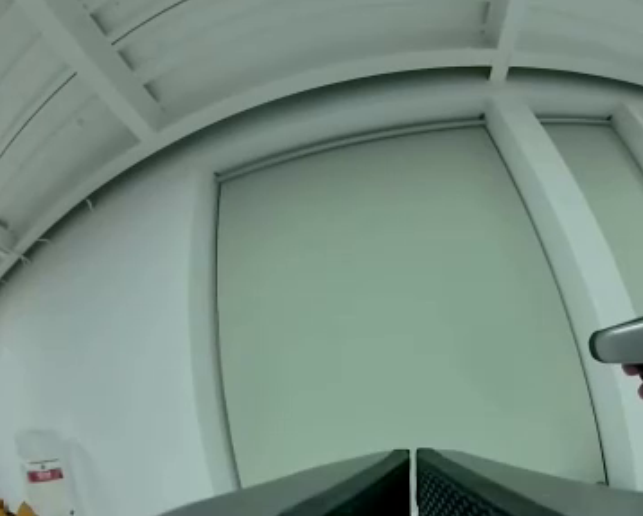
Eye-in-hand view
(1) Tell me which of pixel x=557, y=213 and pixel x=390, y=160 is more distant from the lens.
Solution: Pixel x=390, y=160
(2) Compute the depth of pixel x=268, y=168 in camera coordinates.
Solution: 159.7 cm
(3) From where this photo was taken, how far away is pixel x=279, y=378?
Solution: 106.3 cm
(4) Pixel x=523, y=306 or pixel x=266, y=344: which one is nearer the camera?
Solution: Pixel x=523, y=306
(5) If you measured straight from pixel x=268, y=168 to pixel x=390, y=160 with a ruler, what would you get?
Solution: 66.9 cm
